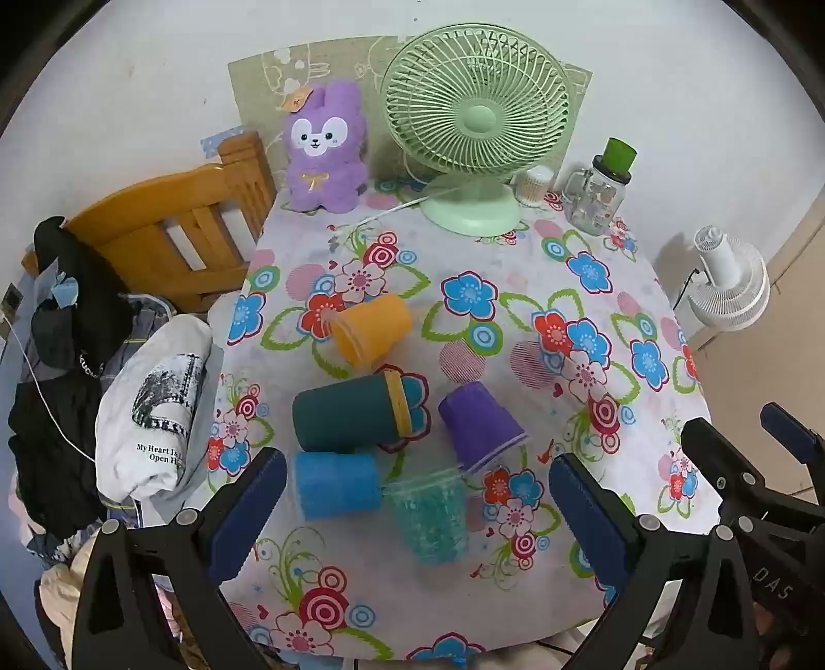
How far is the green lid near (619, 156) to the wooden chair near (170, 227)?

~36.2 inches

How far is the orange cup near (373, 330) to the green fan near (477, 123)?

~10.0 inches

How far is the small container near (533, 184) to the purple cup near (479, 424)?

~17.8 inches

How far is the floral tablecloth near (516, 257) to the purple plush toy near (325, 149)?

~13.5 inches

